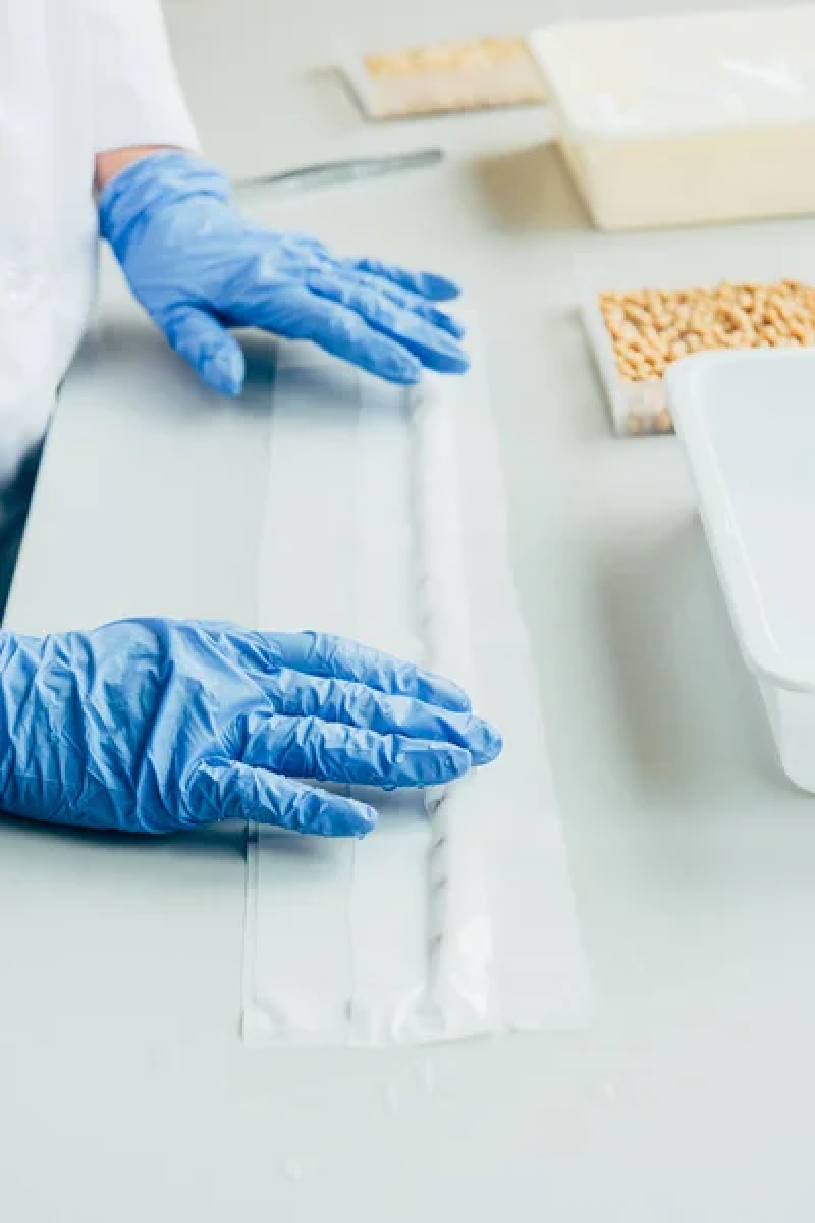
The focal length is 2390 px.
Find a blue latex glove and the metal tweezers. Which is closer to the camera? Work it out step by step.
Blue latex glove: at (263, 282), depth ≈ 131.3 cm
Metal tweezers: at (343, 172), depth ≈ 157.0 cm
Compare the depths: 131.3 < 157.0
Closer: blue latex glove
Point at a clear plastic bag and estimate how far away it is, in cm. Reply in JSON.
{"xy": [428, 853], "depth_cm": 104.0}
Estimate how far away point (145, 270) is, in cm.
135.6
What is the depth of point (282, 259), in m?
1.327
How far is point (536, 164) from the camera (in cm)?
160.6
